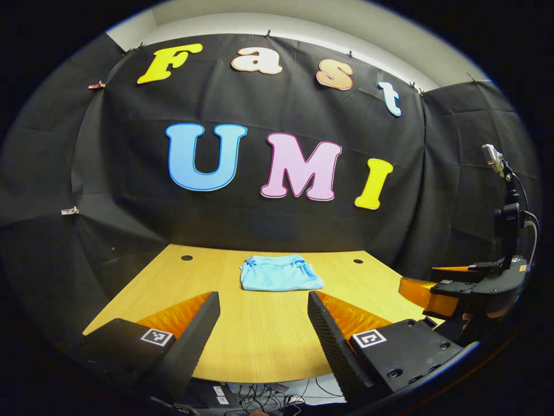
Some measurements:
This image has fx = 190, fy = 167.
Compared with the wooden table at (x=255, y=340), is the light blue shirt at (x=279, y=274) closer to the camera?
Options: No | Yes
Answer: No
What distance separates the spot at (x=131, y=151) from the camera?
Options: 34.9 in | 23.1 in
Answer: 23.1 in
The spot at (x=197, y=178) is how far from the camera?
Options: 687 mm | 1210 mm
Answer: 687 mm
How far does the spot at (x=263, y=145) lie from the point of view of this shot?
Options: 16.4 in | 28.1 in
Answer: 28.1 in
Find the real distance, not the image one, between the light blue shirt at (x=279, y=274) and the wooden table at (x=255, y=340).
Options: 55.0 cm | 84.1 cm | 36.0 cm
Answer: 36.0 cm
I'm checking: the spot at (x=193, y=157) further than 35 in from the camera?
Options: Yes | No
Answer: No
